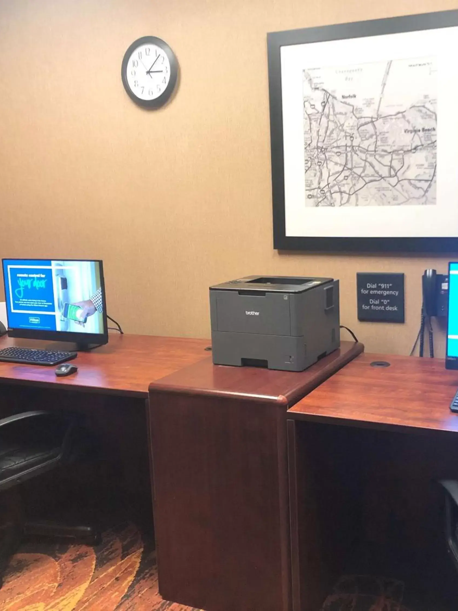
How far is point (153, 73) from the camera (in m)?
2.633
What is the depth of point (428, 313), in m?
2.281
